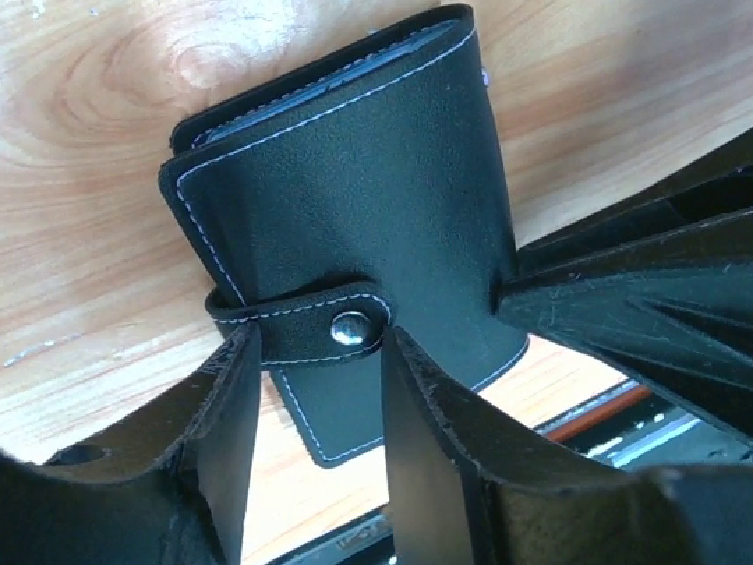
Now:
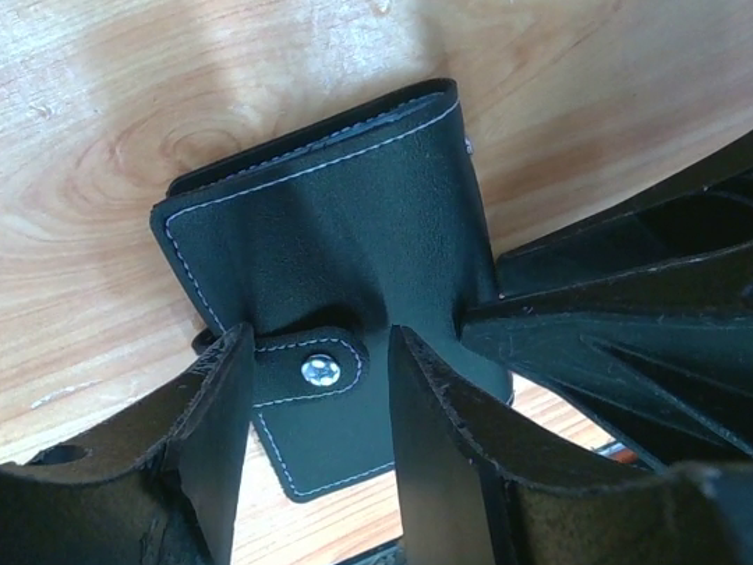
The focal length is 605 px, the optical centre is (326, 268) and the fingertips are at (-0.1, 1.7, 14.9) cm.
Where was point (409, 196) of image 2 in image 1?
[431, 133]
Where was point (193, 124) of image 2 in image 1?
[199, 35]
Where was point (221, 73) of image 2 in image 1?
out of view
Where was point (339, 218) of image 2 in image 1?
[361, 162]
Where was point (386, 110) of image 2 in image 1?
[404, 38]
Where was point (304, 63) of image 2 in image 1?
out of view
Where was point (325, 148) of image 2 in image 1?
[344, 85]
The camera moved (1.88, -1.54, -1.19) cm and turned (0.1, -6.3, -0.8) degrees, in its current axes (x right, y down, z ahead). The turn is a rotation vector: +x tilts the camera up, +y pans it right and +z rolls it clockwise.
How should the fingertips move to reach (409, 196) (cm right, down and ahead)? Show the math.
Match in image 1: (431, 133)
Lens distortion: small
With the camera's turn undone = (431, 133) rotated by (-0.1, 6.3, 0.8) degrees = (503, 133)
Shift in x = 503 - 409 = 94 px
Pixels from centre = 503 - 326 = 177 px
Depth = (focal length · move right - pixels from centre · move ahead) / shift = (605 · 1.88 - 177 · (-1.19)) / 94 = (1137.4 - (-210.63)) / 94 = 1348.03 / 94 = 14.3 cm
Right of the camera = (x - centre x) · depth / focal length = (409 - 326) · 14.3 / 605 = 2.0 cm
Down from the camera = (y - centre y) · depth / focal length = (196 - 268) · 14.3 / 605 = -1.7 cm
From the fingertips = (right, down, depth) - fingertips = (2.0, -1.7, 14.3) - (-0.1, 1.7, 14.9) = (2.1, -3.4, -0.6) cm
Between the fingers? no
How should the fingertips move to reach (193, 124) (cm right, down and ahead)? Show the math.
Match in image 1: (199, 35)
Lens distortion: small
With the camera's turn undone = (199, 35) rotated by (-0.1, 6.3, 0.8) degrees = (270, 39)
Shift in y = 39 - 124 = -85 px
Pixels from centre = 39 - 268 = -229 px
Depth = (focal length · move down - pixels from centre · move ahead) / shift = (605 · (-1.54) - (-229) · (-1.19)) / (-85) = (-931.7 - 272.51) / (-85) = -1204.21 / (-85) = 14.2 cm
Right of the camera = (x - centre x) · depth / focal length = (193 - 326) · 14.2 / 605 = -3.1 cm
Down from the camera = (y - centre y) · depth / focal length = (124 - 268) · 14.2 / 605 = -3.4 cm
From the fingertips = (right, down, depth) - fingertips = (-3.1, -3.4, 14.2) - (-0.1, 1.7, 14.9) = (-3.0, -5.1, -0.7) cm
Between the fingers? no
